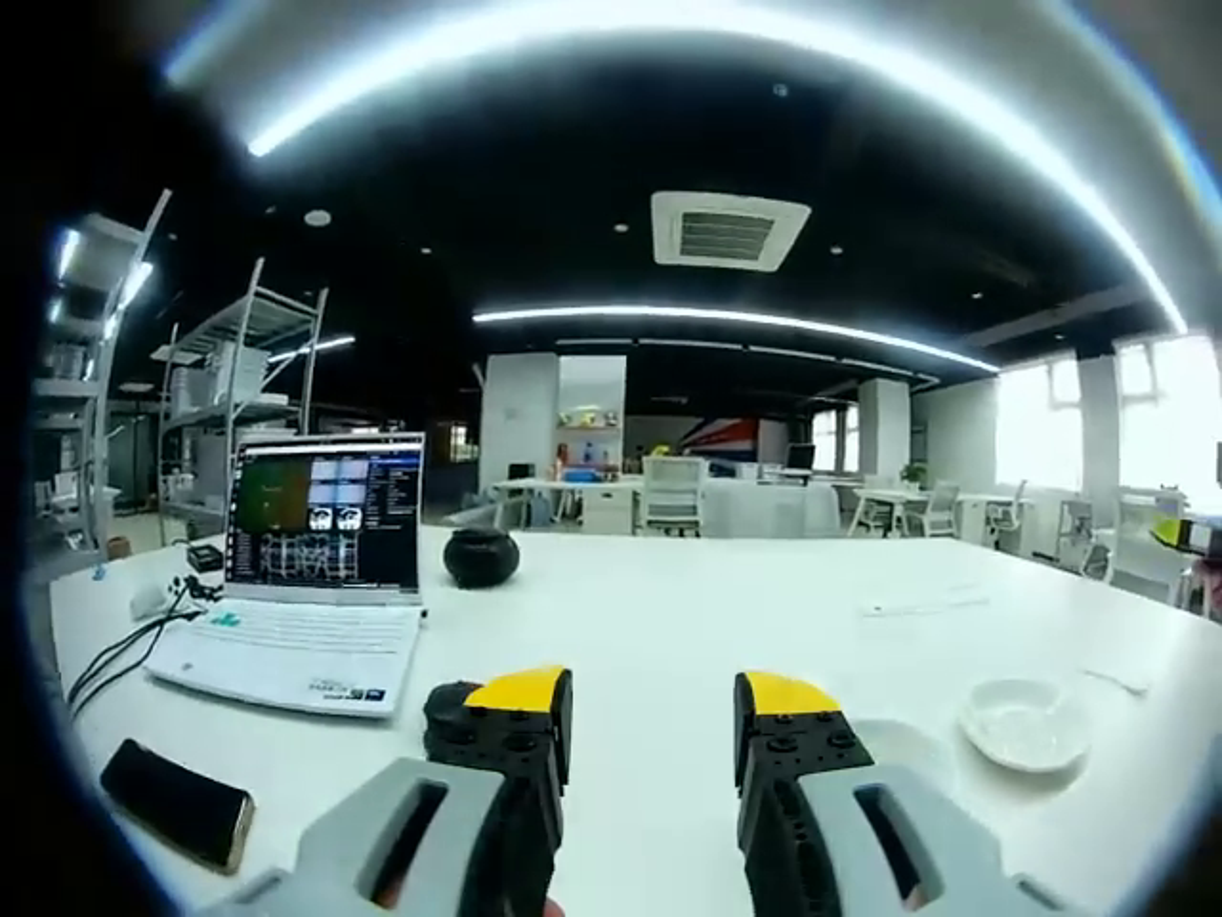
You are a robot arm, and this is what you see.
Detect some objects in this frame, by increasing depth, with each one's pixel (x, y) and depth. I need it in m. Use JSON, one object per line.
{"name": "black round pot", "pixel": [476, 558], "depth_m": 0.618}
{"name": "ceiling air conditioner", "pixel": [701, 230], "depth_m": 2.164}
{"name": "white office chair", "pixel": [673, 486], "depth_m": 3.160}
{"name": "white office chair", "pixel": [936, 518], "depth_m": 3.198}

